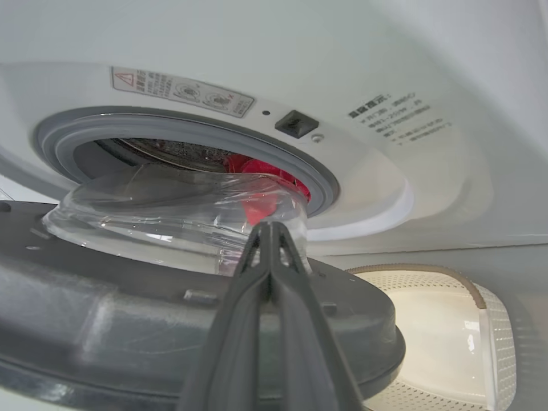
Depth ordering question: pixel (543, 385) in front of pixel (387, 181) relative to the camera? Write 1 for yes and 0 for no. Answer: 0
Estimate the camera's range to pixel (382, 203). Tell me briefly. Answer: Maybe 0.316m.
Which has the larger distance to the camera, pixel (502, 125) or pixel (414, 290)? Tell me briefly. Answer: I think pixel (414, 290).
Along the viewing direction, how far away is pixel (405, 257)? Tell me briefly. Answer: The camera is 0.461m from pixel (405, 257).
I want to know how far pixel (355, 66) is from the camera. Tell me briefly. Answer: 0.134m or so.
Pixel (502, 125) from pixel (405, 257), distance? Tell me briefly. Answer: Best guess: 0.348m.
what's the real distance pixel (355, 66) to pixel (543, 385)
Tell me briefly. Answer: Looks like 0.492m.
